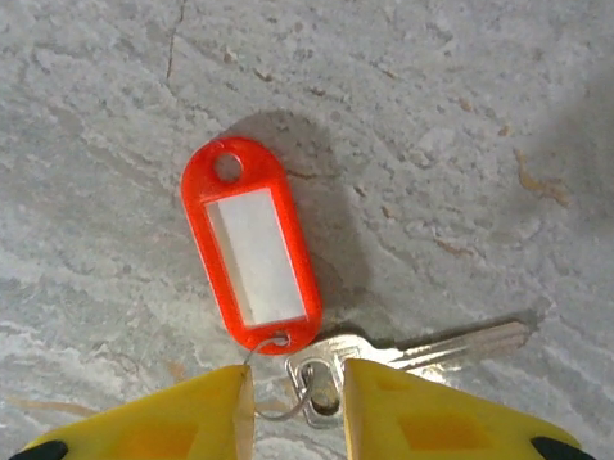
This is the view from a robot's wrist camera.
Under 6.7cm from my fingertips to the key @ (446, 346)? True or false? true
